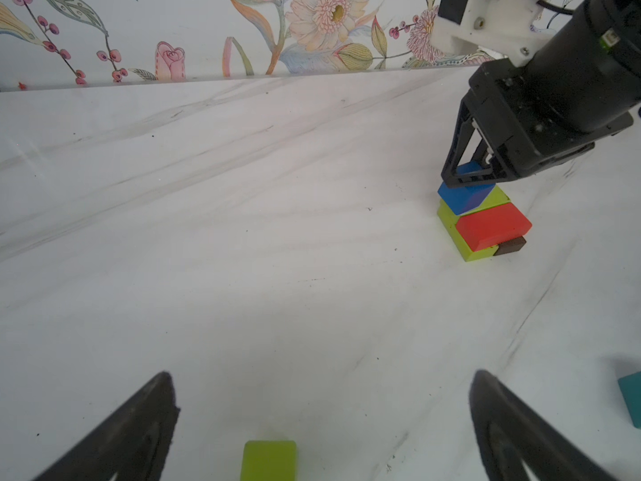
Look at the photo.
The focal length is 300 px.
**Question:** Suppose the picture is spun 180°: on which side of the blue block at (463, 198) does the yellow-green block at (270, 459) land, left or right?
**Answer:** right

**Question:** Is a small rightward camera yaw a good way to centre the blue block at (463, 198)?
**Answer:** yes

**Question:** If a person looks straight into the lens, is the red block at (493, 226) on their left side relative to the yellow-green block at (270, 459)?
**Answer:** yes

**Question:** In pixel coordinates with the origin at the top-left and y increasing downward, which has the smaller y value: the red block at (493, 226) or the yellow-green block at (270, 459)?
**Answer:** the red block

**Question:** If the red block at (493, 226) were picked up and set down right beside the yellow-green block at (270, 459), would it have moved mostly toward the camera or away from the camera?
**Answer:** toward the camera

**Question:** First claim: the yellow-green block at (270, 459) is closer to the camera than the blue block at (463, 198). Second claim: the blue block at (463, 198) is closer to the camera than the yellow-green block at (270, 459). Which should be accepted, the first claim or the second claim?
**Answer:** the first claim

